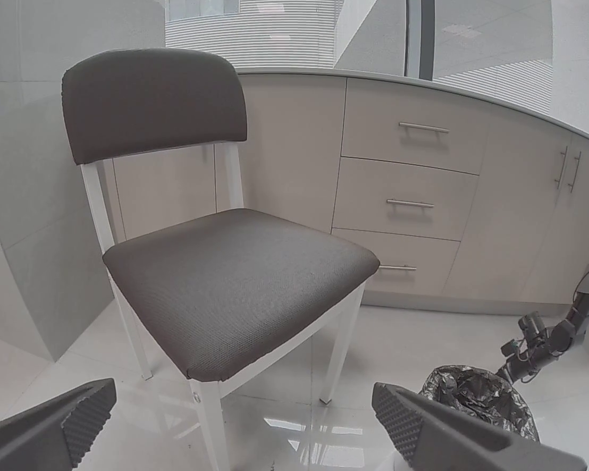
distance camera to point (244, 163)	81.4cm
camera-to-point (247, 258) distance	42.6cm
distance from point (316, 168) to point (32, 115)	79.6cm
